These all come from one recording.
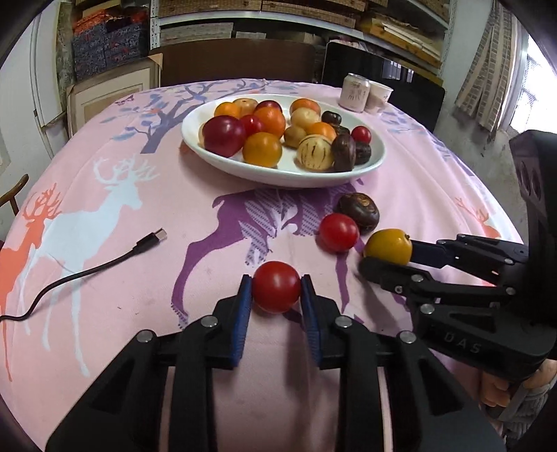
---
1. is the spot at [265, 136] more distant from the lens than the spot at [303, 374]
yes
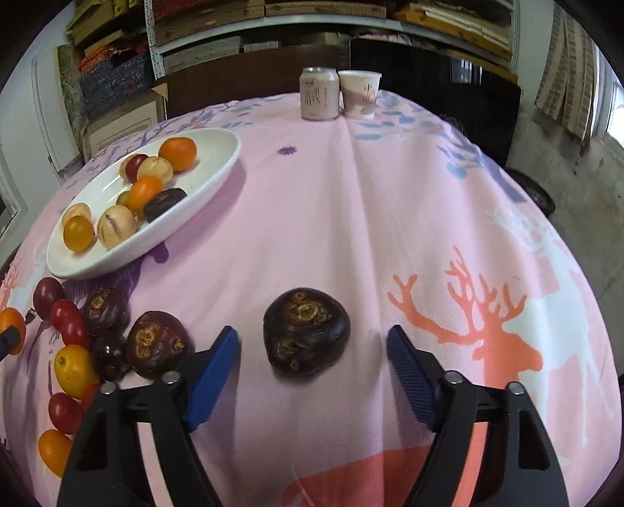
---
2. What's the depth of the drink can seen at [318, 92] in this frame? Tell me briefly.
Close to 0.30m.
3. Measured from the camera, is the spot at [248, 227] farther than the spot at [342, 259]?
yes
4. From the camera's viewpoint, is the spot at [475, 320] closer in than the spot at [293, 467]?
no
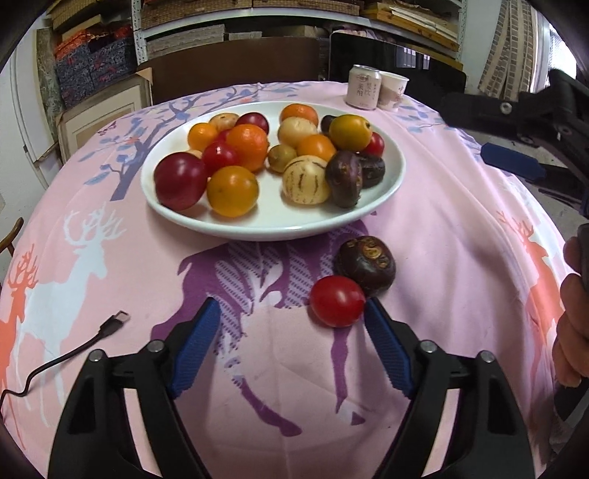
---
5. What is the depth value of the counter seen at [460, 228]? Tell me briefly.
Its depth is about 0.18m.
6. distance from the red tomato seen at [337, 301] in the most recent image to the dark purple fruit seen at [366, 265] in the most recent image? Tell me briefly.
Around 0.03m.
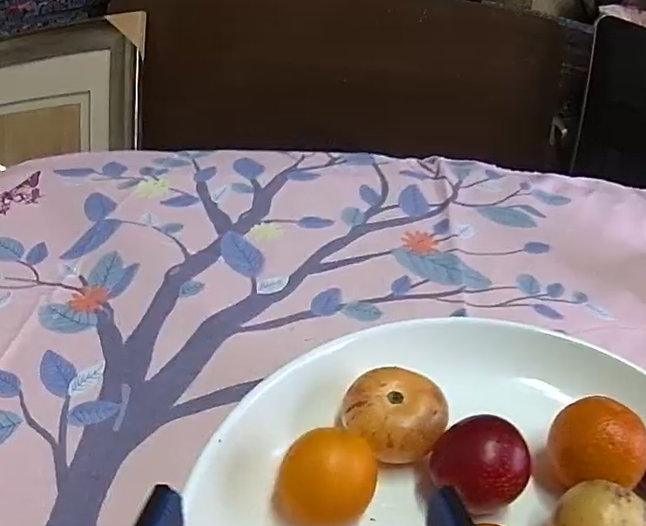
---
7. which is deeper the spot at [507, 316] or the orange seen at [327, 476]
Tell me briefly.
The spot at [507, 316] is further away.
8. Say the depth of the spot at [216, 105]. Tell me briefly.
Its depth is about 1.01m.
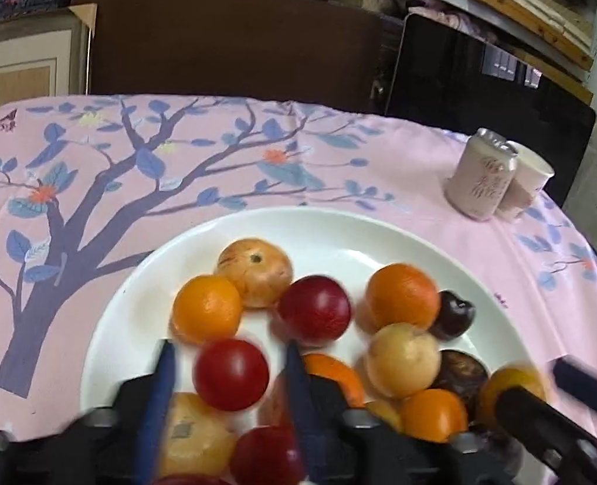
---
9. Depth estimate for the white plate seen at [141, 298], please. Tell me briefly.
It's 0.17m away.
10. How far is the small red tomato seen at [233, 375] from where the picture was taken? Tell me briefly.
I'd estimate 0.13m.
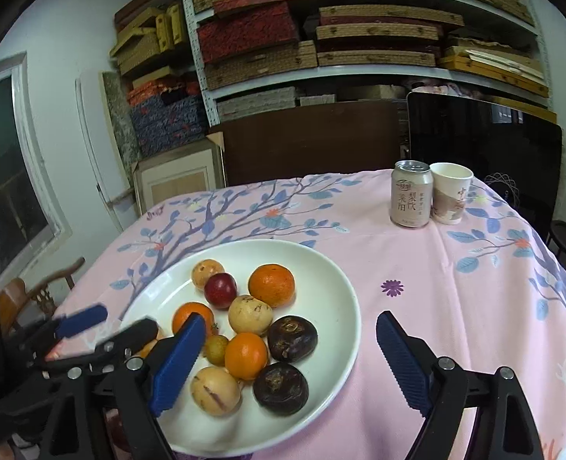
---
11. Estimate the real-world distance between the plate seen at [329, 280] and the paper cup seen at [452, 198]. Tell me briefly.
The distance is about 0.23m.
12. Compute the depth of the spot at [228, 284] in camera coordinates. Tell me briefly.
0.24m or so.
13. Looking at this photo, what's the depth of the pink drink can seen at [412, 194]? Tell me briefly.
Approximately 0.30m.
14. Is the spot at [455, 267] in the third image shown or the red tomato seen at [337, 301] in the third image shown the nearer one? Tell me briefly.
The red tomato seen at [337, 301] in the third image shown, it seems.
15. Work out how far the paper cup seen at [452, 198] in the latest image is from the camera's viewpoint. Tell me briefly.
The camera is 0.29m from the paper cup seen at [452, 198] in the latest image.
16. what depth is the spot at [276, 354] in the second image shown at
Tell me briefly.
Approximately 0.10m.
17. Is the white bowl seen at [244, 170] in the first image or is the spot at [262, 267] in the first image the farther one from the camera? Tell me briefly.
the white bowl seen at [244, 170] in the first image
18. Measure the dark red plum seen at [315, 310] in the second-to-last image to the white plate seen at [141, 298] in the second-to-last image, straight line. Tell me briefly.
0.09m or so.
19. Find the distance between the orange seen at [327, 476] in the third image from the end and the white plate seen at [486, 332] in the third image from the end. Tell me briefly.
They're about 0.12m apart.
